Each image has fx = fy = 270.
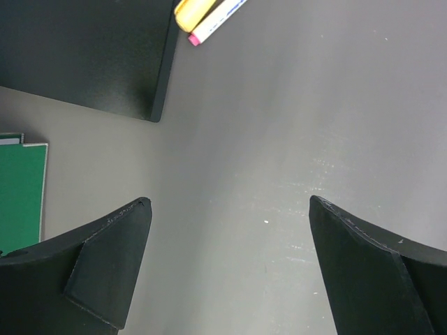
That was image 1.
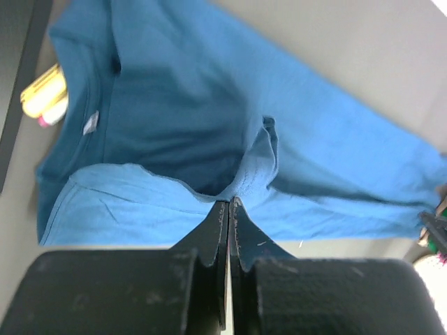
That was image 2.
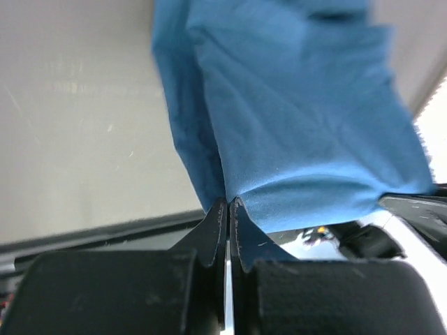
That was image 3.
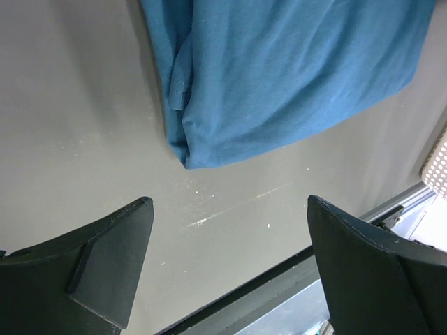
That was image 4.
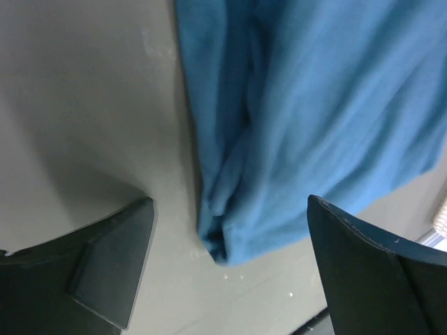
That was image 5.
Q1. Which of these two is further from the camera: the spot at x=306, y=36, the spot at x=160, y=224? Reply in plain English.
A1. Between the spot at x=306, y=36 and the spot at x=160, y=224, the one lying at greater depth is the spot at x=160, y=224.

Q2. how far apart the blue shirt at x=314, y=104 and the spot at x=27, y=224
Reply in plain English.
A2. The Euclidean distance from the blue shirt at x=314, y=104 to the spot at x=27, y=224 measures 14.3 centimetres.

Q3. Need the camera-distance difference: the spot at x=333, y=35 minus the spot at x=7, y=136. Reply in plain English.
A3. The offset in depth of the spot at x=333, y=35 relative to the spot at x=7, y=136 is 2.2 centimetres.

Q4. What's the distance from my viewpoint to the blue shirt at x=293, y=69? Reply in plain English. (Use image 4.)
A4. Along the camera's viewing axis, the blue shirt at x=293, y=69 is 17.8 centimetres out.

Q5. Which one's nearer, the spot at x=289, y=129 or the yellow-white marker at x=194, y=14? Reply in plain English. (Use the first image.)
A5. Of the two, the spot at x=289, y=129 and the yellow-white marker at x=194, y=14, the one nearest the camera is the yellow-white marker at x=194, y=14.

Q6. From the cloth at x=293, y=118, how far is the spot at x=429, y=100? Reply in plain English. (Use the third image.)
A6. Measured in 3D, the distance from the cloth at x=293, y=118 to the spot at x=429, y=100 is 43.8 centimetres.

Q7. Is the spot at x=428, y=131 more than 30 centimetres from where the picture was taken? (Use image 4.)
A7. Yes

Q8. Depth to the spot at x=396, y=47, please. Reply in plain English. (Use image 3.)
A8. Looking through the camera, the spot at x=396, y=47 is about 38.5 centimetres away.

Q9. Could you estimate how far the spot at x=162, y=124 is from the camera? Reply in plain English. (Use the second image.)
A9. From the lens, the spot at x=162, y=124 is about 28.6 centimetres away.

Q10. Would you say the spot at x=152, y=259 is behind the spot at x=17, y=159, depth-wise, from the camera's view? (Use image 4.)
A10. Yes

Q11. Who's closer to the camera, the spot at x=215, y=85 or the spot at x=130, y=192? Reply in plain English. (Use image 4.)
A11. Depth-wise, of the spot at x=215, y=85 and the spot at x=130, y=192, the nearer is the spot at x=215, y=85.

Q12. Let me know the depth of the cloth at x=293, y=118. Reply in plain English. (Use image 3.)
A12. The cloth at x=293, y=118 appears at a camera distance of 20.8 centimetres.

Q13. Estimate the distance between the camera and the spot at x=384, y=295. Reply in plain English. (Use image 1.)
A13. Measured from the camera, the spot at x=384, y=295 is 7.6 centimetres away.

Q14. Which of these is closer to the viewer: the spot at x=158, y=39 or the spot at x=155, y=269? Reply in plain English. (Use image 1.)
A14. Comparing how far the spot at x=158, y=39 and the spot at x=155, y=269 are from the camera, the nearer is the spot at x=158, y=39.

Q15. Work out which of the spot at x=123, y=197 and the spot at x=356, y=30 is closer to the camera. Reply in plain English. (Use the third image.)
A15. Depth-wise, of the spot at x=123, y=197 and the spot at x=356, y=30, the nearer is the spot at x=356, y=30.

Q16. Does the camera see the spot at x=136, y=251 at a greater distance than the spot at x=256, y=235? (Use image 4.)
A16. No

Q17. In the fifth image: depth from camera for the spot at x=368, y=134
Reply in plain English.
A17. The camera sees the spot at x=368, y=134 at a depth of 17.8 centimetres.

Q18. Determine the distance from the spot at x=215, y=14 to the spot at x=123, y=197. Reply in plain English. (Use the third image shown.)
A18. distance from the spot at x=215, y=14 to the spot at x=123, y=197 is roughly 23.2 centimetres

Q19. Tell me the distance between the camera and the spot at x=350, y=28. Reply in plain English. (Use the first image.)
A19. The spot at x=350, y=28 lies at roughly 26.4 centimetres from the camera.

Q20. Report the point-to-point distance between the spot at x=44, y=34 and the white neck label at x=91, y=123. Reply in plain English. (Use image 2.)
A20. The spot at x=44, y=34 and the white neck label at x=91, y=123 sit about 7.9 centimetres from each other.

